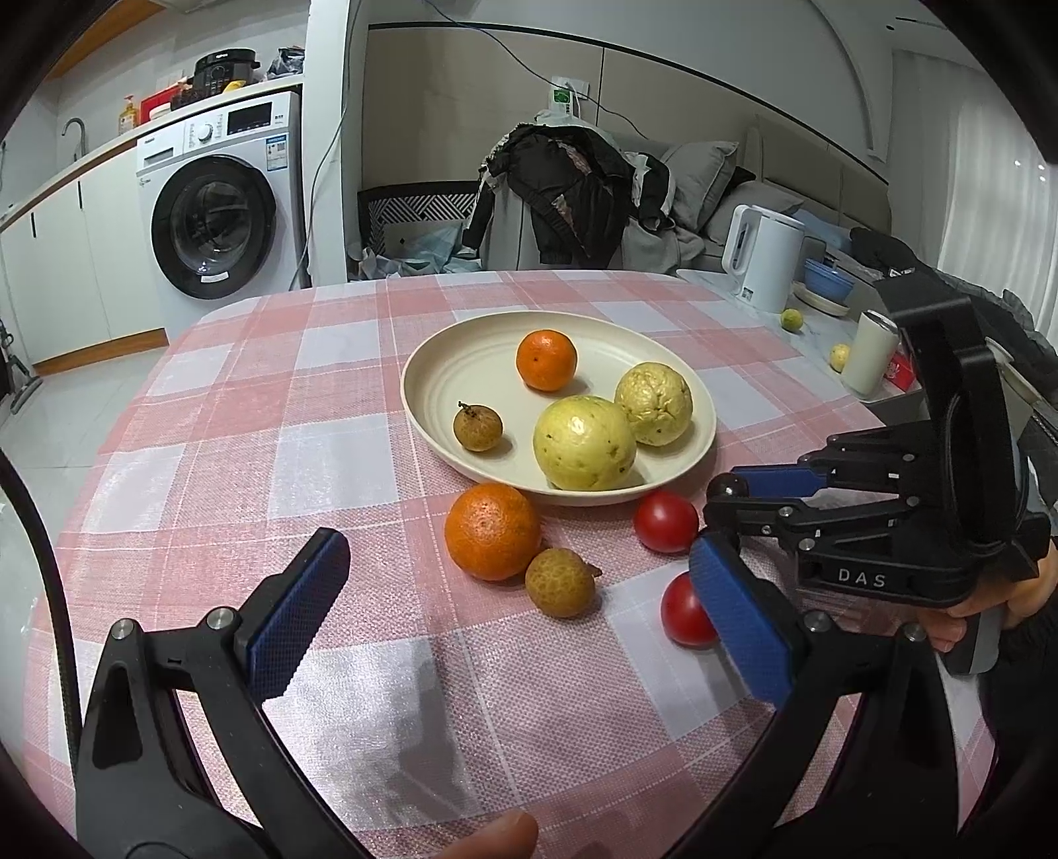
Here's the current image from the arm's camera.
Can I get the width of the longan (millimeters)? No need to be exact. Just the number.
27
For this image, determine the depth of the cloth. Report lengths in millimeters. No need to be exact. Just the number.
250
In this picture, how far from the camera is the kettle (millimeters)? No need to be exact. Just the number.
739
